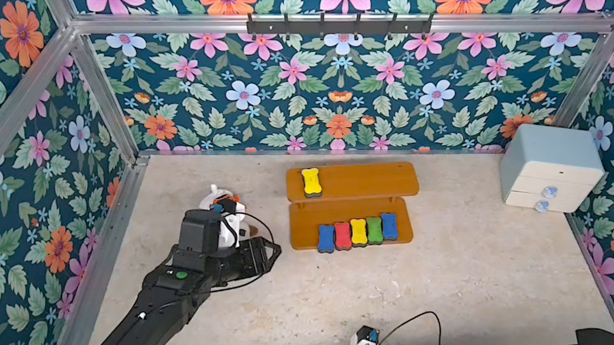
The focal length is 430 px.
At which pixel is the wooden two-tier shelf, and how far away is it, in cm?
(367, 206), 109.1 cm
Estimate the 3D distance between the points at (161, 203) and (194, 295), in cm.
57.6
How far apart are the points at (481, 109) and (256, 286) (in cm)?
74.4
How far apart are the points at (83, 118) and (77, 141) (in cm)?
6.7
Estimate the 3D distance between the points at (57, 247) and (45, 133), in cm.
24.8
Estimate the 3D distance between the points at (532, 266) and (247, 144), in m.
0.806
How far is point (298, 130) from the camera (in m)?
1.209
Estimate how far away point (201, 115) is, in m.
1.174
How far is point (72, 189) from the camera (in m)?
1.012
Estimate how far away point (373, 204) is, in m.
1.098
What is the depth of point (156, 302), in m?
0.564
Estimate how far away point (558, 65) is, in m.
1.052
